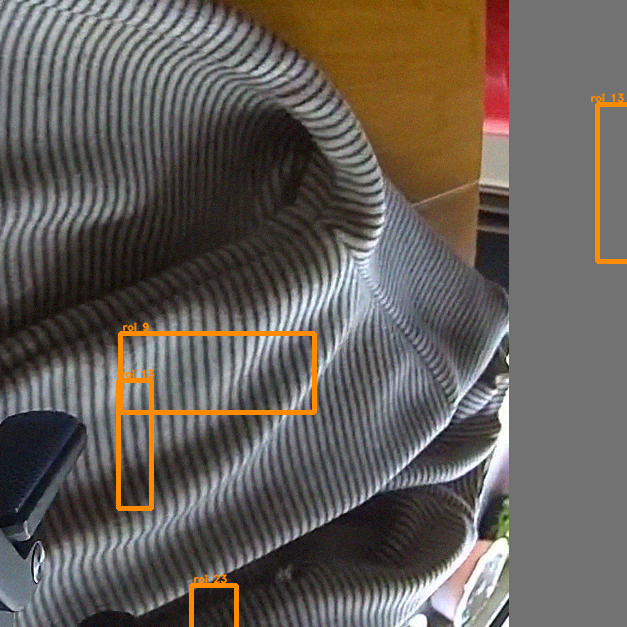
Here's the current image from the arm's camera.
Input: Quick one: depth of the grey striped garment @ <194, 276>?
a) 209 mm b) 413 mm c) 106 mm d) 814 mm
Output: a)
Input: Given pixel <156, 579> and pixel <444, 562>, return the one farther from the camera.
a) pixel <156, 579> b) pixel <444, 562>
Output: b)
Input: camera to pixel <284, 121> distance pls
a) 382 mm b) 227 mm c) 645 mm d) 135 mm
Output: b)
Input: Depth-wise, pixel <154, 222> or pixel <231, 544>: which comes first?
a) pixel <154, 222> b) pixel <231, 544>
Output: a)
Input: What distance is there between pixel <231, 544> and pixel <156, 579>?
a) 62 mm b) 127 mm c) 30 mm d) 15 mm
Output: c)
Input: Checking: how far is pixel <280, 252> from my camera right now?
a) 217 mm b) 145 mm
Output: a)
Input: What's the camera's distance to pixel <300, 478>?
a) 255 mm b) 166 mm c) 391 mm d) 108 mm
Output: a)
